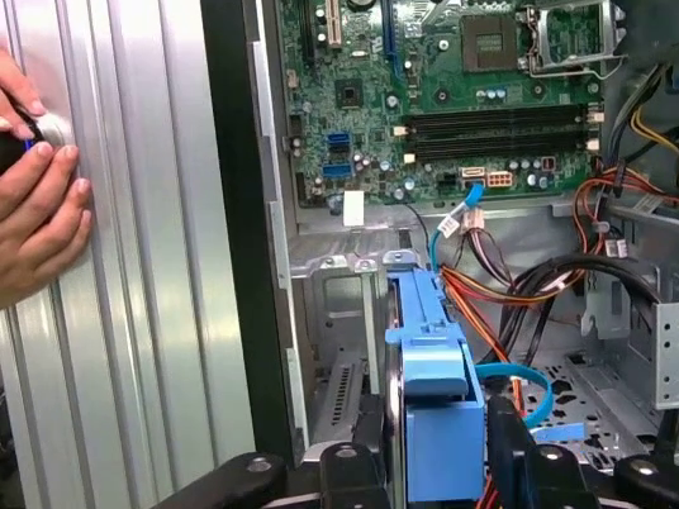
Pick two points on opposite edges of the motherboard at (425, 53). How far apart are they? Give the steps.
True size: about 24.6 cm
Opposite edges: (284, 61), (606, 45)
Apparent size = sqrt((606 - 284)^2 + (61 - 45)^2) = 322 px
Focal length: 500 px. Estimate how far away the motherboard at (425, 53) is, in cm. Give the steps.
Distance from the camera = focal length * true size / apparent size = 500 * 24.6 / 322 = 38.2 cm
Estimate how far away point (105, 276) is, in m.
0.423
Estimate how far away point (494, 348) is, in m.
0.361
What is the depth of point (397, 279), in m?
0.251
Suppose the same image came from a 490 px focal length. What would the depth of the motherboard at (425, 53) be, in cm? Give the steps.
Distance from the camera = focal length * true size / apparent size = 490 * 24.6 / 322 = 37.4 cm
